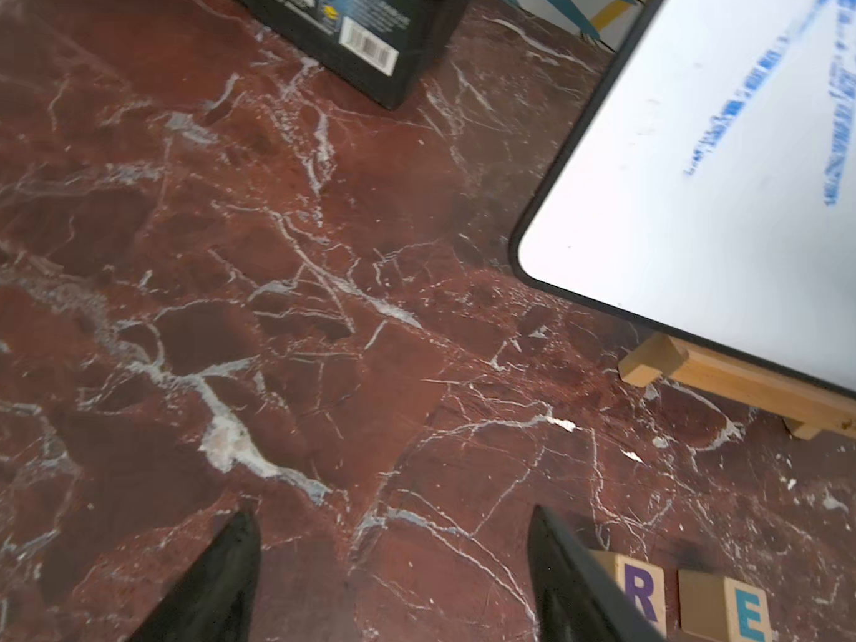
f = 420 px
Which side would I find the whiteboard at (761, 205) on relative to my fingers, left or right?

right

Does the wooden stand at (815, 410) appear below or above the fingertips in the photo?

above

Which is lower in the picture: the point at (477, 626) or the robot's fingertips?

the point at (477, 626)

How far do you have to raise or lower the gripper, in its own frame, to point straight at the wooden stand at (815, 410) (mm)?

down by 96 mm

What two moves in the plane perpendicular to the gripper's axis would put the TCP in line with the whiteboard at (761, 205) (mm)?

right by 183 mm, up by 28 mm

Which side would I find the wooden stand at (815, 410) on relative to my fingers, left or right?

right

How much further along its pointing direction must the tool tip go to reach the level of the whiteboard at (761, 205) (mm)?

139 mm

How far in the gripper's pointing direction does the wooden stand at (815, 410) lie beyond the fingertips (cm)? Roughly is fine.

14 cm

